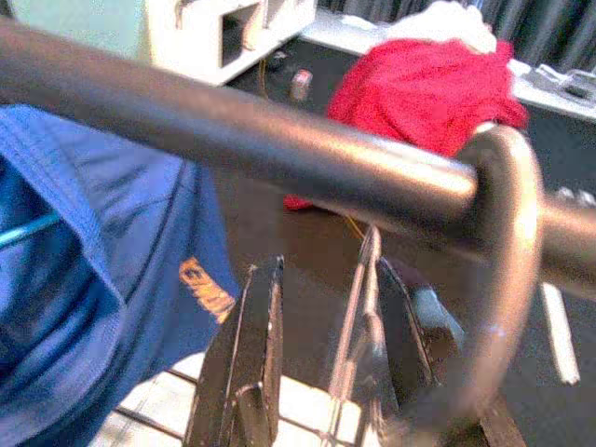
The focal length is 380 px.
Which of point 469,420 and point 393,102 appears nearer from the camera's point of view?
point 469,420

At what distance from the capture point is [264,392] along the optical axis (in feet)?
0.22

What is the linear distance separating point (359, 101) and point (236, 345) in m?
1.15

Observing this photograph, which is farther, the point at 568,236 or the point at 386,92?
the point at 386,92

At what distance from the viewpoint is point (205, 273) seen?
419 millimetres

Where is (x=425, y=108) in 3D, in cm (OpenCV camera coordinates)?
(37.8, -32.8, 110.8)

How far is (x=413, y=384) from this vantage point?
2.78 inches

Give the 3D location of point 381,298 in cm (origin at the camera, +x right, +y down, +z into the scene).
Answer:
(2.2, 2.0, 9.6)

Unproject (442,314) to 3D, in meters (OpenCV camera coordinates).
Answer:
(0.032, 0.021, 0.083)

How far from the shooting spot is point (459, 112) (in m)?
1.08

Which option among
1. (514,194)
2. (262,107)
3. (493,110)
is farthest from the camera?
(493,110)

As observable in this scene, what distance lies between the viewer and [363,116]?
111.4 cm

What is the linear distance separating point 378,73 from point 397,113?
0.664 ft

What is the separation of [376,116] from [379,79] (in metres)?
0.15

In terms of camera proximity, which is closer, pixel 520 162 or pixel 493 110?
pixel 520 162

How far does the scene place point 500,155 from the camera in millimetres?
54

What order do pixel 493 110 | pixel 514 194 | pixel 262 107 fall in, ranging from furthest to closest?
1. pixel 493 110
2. pixel 262 107
3. pixel 514 194

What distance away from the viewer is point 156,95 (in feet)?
0.24

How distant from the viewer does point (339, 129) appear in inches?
2.78

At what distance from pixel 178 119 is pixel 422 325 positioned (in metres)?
0.06

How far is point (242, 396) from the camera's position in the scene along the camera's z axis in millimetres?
66
